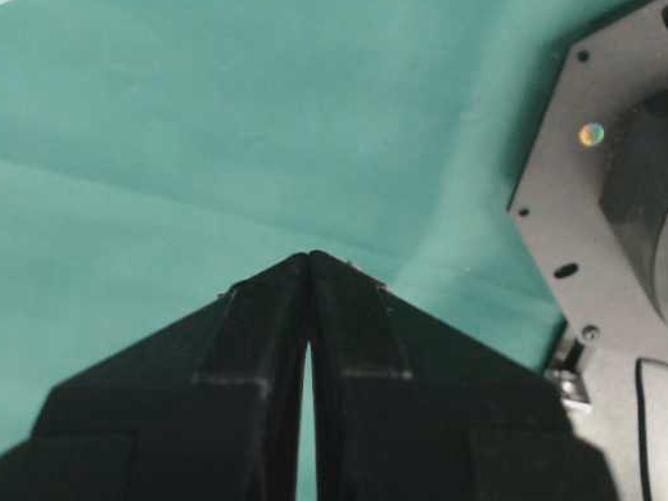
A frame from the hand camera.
[request] How far does the grey base plate at (624, 172) lie from the point of view of this shot? Tell me briefly.
[reply] The grey base plate at (624, 172) sits about 0.390 metres away.
[request] How far does the surface at (600, 257) lie from the point of view of this shot? Tell me briefly.
[reply] The surface at (600, 257) sits about 0.415 metres away.
[request] How far does the surface at (338, 229) lie from the point of view of this shot? Tell me briefly.
[reply] The surface at (338, 229) sits about 0.444 metres away.
[request] How far does the surface at (538, 429) lie from the point of view of this shot? Tell me briefly.
[reply] The surface at (538, 429) sits about 0.082 metres away.
